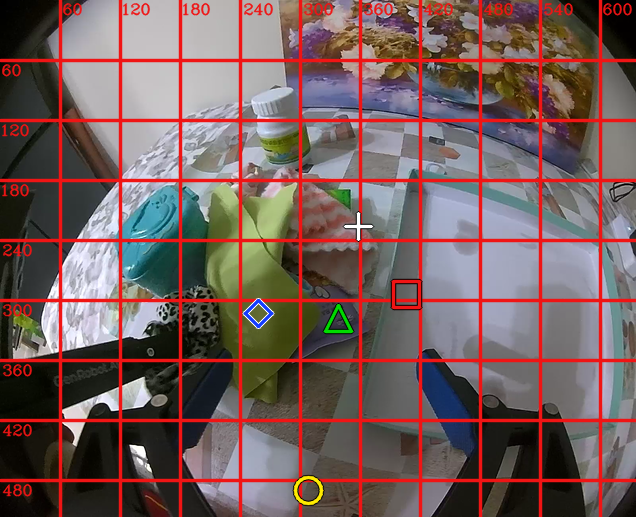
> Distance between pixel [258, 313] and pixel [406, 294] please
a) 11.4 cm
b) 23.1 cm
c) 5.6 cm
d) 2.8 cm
a) 11.4 cm
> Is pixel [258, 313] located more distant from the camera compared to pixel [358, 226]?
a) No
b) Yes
a) No
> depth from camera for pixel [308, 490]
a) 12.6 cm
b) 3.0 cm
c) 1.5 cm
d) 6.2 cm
a) 12.6 cm
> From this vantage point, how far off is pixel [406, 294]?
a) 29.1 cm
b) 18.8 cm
b) 18.8 cm
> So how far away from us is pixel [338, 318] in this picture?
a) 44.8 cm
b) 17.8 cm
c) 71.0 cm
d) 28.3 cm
b) 17.8 cm
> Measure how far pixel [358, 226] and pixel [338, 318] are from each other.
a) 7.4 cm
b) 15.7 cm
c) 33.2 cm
a) 7.4 cm
